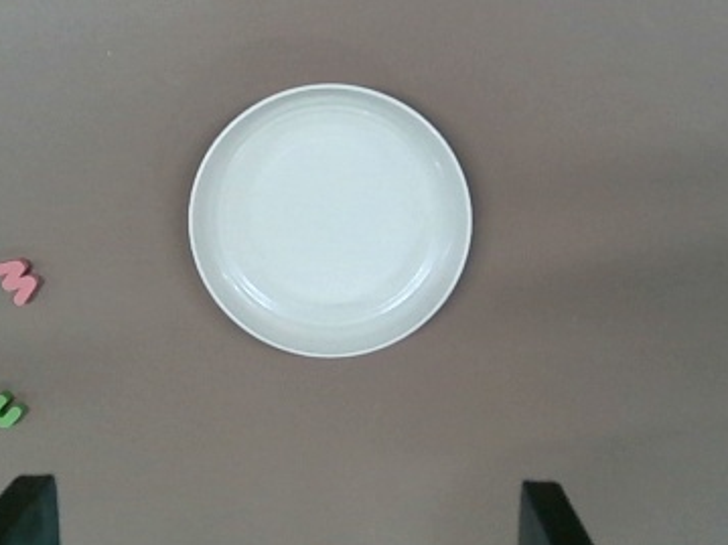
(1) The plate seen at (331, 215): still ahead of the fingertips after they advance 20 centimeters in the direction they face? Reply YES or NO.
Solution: YES
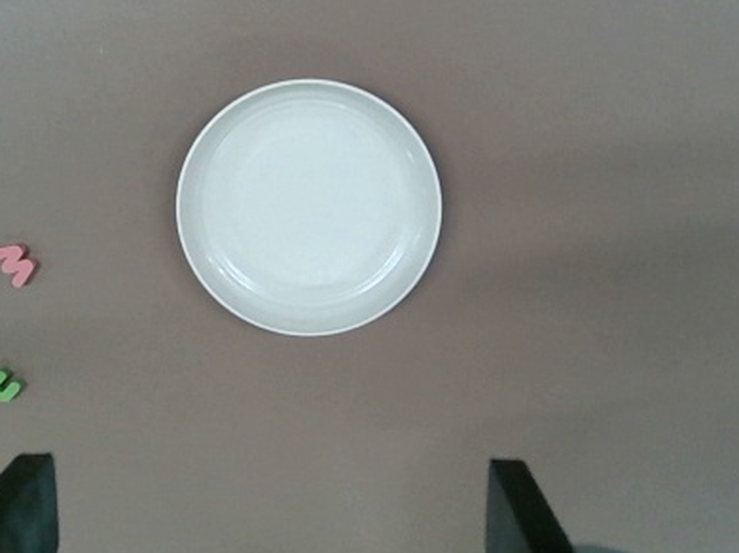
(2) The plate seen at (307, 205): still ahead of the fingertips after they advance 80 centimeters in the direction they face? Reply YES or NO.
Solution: NO
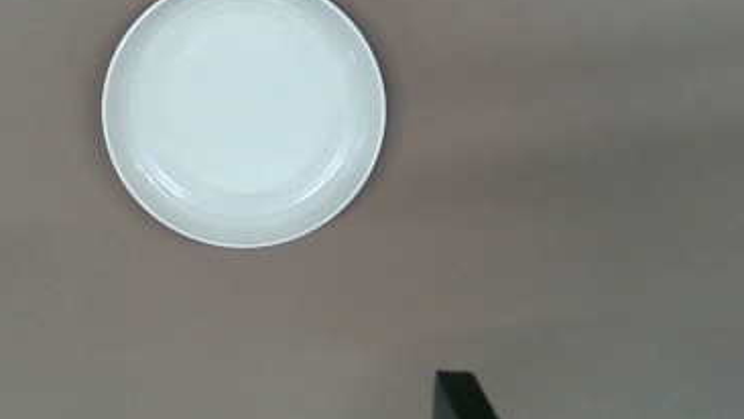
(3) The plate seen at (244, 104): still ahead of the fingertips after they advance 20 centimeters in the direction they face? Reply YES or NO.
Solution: YES
